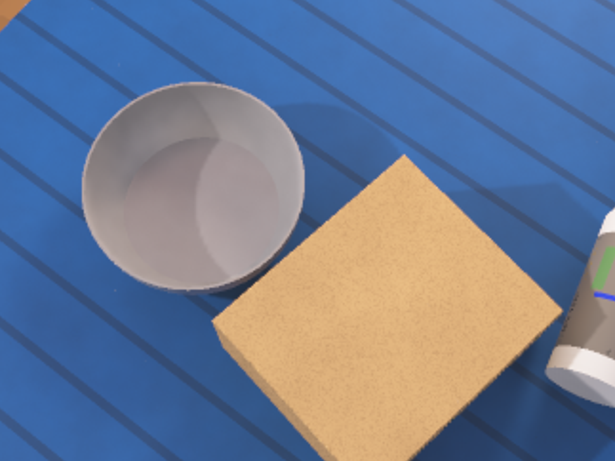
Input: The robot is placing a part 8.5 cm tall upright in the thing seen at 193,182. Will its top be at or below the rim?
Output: No.
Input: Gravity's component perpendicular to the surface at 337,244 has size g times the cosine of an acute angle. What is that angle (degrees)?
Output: 0 degrees.
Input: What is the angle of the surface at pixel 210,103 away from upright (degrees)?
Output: 15 degrees.
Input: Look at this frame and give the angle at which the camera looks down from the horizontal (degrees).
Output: 71 degrees.
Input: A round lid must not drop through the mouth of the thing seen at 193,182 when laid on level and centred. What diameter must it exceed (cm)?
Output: 14.2 cm.
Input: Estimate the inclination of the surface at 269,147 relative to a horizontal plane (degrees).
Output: 64 degrees.
